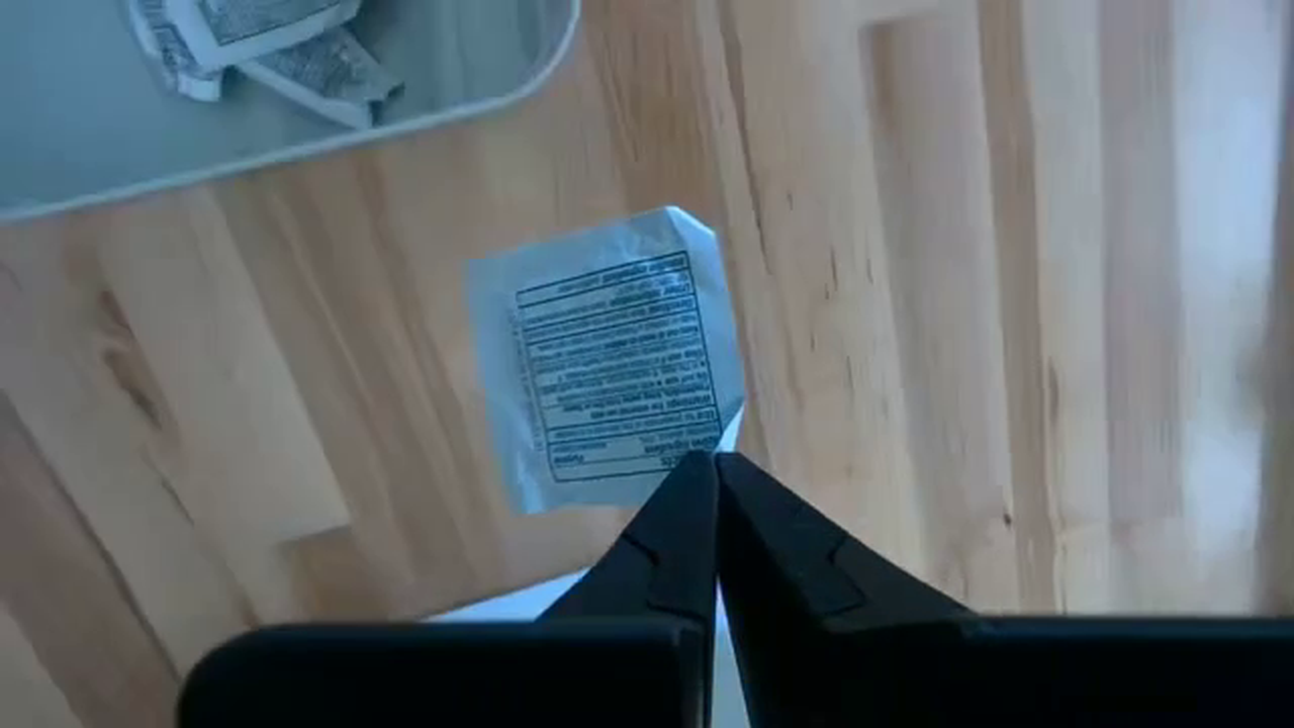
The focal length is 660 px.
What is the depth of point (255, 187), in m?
0.213
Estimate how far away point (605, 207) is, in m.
0.231
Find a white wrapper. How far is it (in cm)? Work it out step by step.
Pixel: (609, 354)
Opposite edges: (485, 395), (735, 337)
Apparent size = √((735 − 485)² + (395 − 337)²) = 257 px
Physical size ≈ 4.8 cm
Depth = focal length × physical size ÷ apparent size = 660 × 4.8 ÷ 257 = 12.3 cm
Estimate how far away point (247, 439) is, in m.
0.237
